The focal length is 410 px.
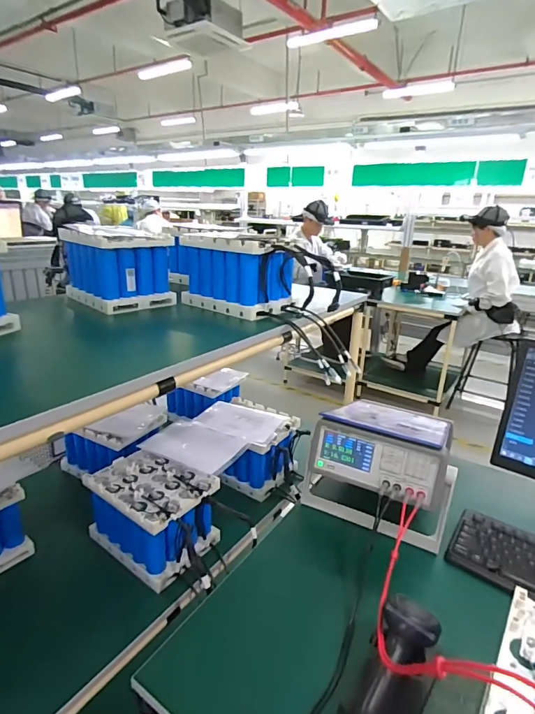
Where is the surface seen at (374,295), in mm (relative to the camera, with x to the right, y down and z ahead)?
(749, -432, 2871)

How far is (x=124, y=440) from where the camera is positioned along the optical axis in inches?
40.18

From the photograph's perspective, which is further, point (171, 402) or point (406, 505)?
point (171, 402)

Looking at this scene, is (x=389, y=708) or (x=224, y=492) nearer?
(x=389, y=708)

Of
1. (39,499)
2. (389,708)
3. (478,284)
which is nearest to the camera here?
(389,708)

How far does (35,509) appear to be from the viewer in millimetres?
1011

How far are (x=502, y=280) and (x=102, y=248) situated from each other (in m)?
2.383

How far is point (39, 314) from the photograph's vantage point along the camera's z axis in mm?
1409

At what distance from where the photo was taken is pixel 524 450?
0.822 m

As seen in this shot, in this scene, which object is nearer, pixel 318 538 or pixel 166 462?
pixel 318 538

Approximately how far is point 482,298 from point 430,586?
229.4cm

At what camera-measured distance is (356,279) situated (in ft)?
9.372

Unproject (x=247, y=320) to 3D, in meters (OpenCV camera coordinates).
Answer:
(-0.043, -0.080, 0.894)

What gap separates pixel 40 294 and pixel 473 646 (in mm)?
1460

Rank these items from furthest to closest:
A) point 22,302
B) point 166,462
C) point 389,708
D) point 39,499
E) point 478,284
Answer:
point 478,284 > point 22,302 > point 39,499 > point 166,462 > point 389,708

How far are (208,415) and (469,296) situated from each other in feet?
7.126

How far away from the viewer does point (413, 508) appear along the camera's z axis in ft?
2.115

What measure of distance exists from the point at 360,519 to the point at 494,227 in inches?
92.59

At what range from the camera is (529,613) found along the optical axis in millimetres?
458

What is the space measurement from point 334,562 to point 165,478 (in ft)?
1.262

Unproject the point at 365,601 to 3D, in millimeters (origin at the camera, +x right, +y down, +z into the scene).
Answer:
(146, 362, 609)

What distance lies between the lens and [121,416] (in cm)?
111.9

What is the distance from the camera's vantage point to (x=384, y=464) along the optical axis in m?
0.725
